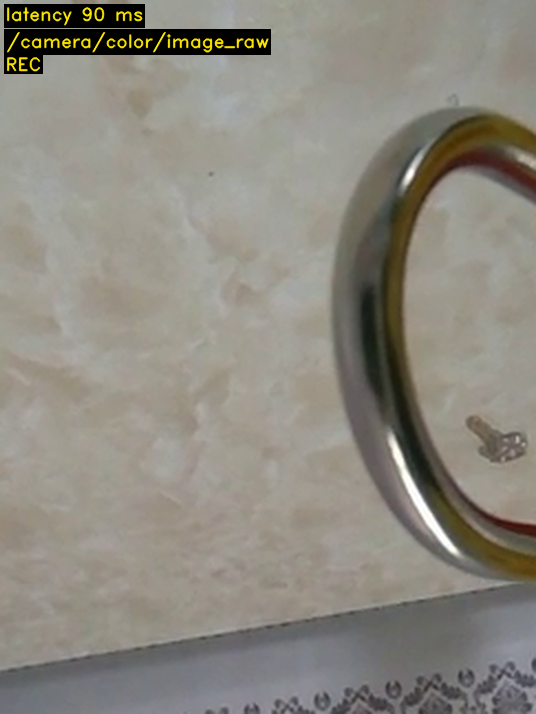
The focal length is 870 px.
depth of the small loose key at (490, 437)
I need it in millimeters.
roughly 467 mm
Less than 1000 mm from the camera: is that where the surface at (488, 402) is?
yes
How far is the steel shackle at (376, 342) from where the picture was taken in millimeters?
roughly 55 mm
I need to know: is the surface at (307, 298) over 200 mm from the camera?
yes
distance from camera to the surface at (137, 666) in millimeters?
roughly 735 mm
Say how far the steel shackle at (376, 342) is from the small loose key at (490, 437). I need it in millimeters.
roughly 430 mm
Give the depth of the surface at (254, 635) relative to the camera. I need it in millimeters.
roughly 734 mm
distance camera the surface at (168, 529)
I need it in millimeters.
roughly 511 mm
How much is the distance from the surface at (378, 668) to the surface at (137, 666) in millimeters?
roughly 211 mm
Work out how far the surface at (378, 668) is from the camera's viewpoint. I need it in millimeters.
roughly 697 mm
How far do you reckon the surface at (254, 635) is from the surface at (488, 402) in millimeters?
roughly 387 mm
